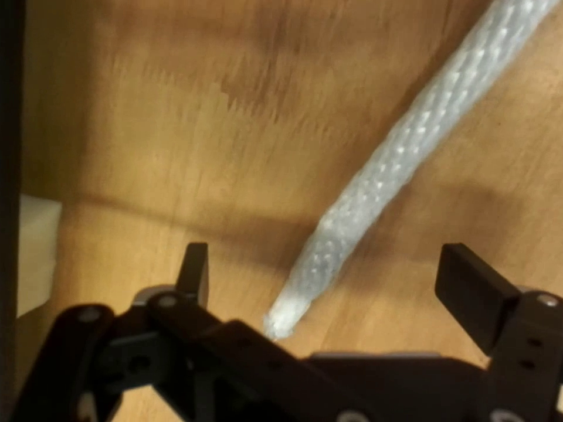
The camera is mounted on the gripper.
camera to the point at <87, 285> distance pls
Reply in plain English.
Measured from the camera, the point at <87, 285> is 0.202 metres away.
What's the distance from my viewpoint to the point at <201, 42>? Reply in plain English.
The depth of the point at <201, 42> is 0.158 metres.
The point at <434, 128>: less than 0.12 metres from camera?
No.
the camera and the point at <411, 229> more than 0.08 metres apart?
Yes.
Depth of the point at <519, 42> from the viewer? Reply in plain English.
In camera coordinates, the point at <519, 42> has a depth of 0.141 metres.
